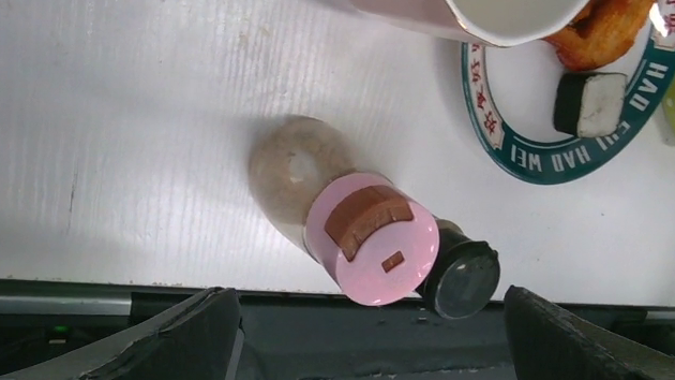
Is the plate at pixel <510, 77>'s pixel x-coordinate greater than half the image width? yes
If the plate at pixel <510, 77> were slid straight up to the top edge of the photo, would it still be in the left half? no
